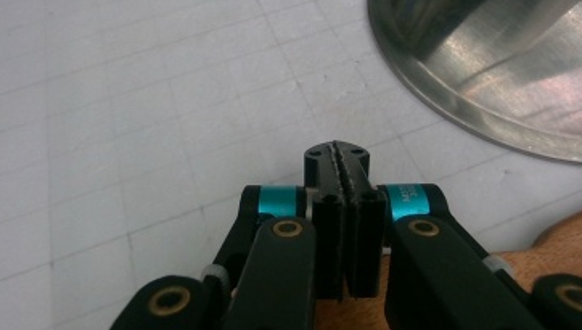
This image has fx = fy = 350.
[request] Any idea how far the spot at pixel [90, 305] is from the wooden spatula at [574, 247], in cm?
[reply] 13.5
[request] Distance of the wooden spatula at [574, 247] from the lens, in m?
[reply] 0.090
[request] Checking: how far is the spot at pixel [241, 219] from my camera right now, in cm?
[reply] 7.7
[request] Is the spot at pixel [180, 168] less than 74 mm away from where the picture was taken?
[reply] Nope
